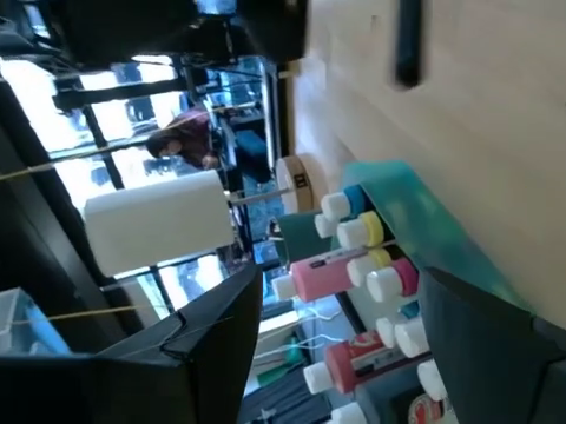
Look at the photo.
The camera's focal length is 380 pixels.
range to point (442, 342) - 8.8 cm.
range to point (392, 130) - 42.1 cm.
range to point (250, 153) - 234.6 cm.
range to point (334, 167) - 61.9 cm.
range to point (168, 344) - 6.3 cm.
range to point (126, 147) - 339.3 cm.
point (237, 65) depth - 69.8 cm.
